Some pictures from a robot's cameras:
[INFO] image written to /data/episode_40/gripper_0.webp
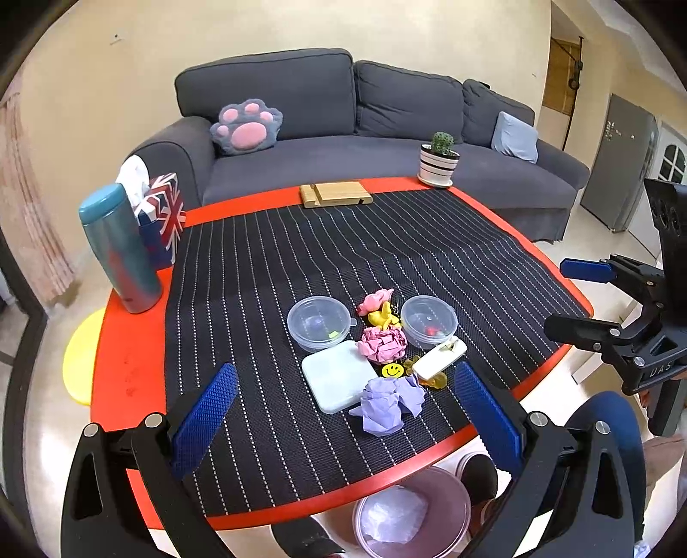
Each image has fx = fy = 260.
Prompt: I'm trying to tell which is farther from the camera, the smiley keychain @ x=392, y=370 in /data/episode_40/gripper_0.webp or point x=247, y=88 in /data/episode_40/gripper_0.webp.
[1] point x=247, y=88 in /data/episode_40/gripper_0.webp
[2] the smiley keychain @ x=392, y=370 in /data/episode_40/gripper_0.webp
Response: [1]

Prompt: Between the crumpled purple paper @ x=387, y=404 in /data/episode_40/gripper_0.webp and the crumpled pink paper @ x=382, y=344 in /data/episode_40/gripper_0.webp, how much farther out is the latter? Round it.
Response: 2 inches.

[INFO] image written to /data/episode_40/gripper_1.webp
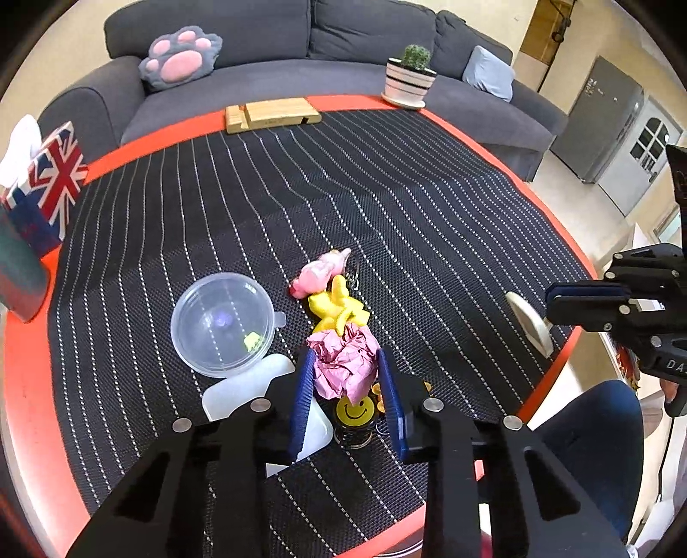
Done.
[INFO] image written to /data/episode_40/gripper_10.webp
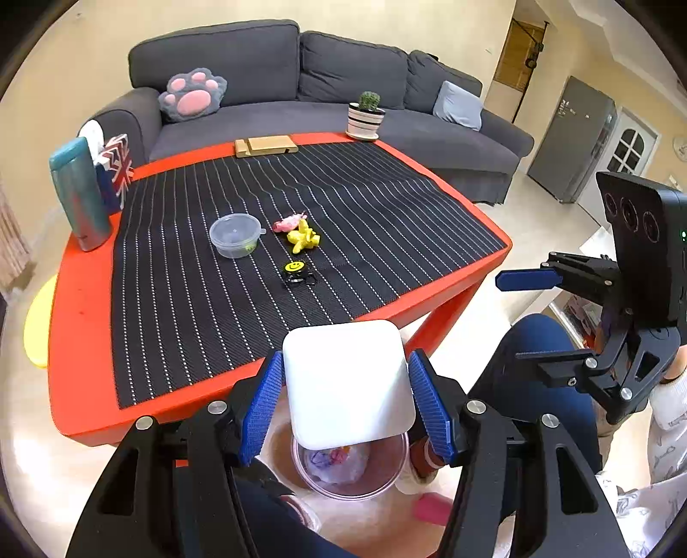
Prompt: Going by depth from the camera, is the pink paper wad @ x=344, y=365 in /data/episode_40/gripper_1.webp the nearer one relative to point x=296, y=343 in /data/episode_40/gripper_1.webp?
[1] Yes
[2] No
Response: [1]

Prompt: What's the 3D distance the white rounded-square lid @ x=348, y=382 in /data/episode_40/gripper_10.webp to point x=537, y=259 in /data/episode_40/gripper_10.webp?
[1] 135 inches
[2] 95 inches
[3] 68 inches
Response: [3]

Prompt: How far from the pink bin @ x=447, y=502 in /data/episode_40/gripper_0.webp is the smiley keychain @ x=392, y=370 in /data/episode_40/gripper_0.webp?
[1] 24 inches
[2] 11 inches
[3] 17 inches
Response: [3]

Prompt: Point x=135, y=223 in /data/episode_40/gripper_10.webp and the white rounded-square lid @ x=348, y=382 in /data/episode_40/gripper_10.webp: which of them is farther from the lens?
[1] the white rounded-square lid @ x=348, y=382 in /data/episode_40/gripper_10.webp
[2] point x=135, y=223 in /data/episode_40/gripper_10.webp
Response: [2]

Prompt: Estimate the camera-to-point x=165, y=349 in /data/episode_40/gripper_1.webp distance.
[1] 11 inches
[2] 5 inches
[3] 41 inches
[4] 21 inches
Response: [2]

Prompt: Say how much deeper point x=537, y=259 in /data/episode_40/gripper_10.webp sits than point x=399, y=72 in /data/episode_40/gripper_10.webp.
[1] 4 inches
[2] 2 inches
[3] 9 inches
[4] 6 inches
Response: [3]

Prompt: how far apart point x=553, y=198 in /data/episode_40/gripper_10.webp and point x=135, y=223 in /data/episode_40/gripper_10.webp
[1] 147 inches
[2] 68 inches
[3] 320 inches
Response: [1]

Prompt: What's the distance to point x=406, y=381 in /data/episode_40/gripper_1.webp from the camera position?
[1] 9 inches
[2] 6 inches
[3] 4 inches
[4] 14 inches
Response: [3]

